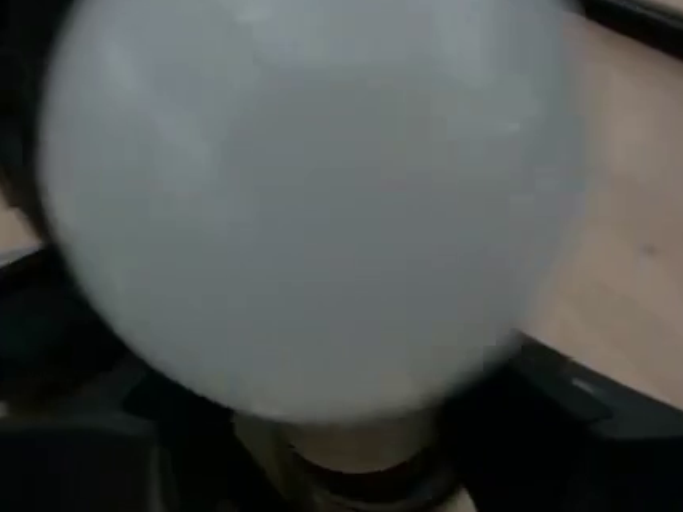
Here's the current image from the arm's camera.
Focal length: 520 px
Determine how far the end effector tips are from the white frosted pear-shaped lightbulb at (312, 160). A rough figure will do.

Roughly 0.06 meters

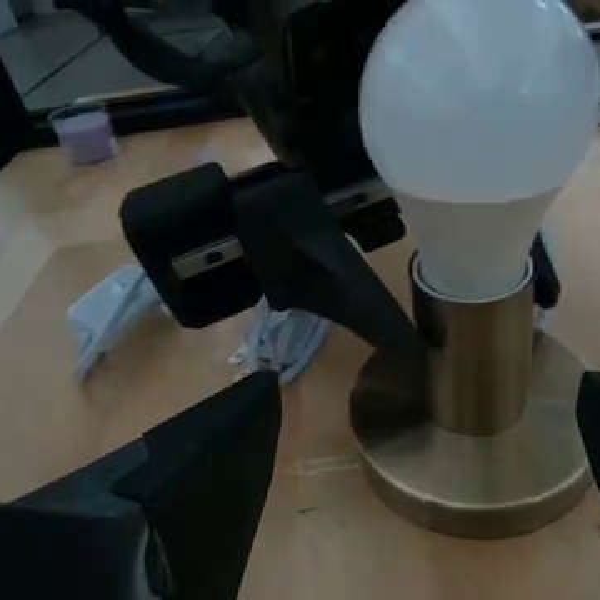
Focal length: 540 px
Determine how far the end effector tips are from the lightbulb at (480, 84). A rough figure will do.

Roughly 0.06 meters

